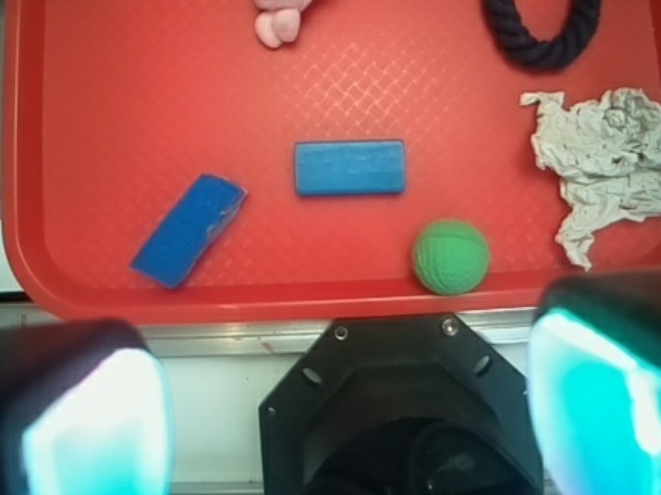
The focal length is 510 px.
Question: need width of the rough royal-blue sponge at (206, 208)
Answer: 27 mm.

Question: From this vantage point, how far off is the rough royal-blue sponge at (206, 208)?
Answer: 270 mm.

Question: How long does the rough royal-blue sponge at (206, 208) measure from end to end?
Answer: 66 mm.

